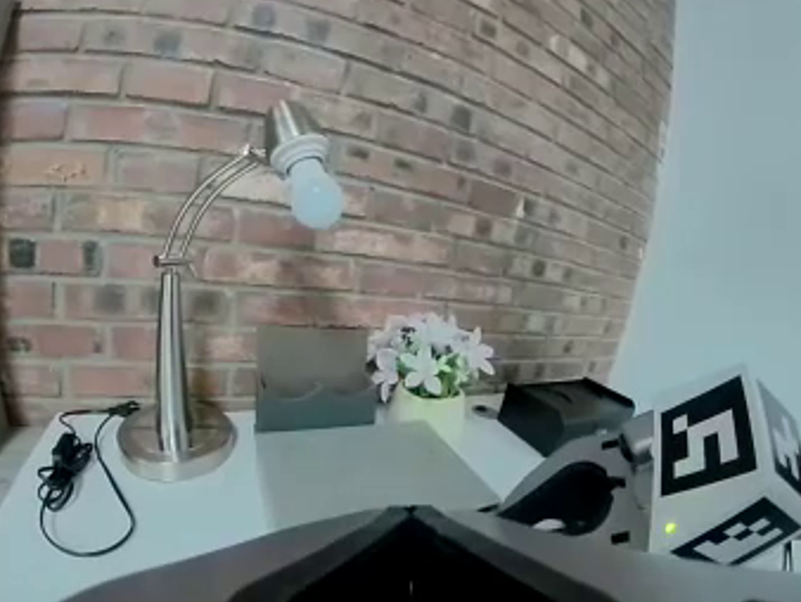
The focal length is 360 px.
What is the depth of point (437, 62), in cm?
49.9
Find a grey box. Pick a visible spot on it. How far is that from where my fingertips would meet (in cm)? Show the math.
Where the fingertips would meet: at (429, 501), depth ≈ 11.0 cm
Grey box: at (311, 370), depth ≈ 49.0 cm
Ahead = object depth − fingertip depth = 49.0 − 11.0 = 38.0 cm
Right of the fingertips ≈ -13.8 cm
Down from the fingertips ≈ -0.6 cm
Distance = √(ahead² + right² + down²) = √(38.0² + (-13.8)² + (-0.6)²) = 40.4 cm
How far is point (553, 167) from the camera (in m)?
0.670
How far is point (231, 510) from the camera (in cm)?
34.7
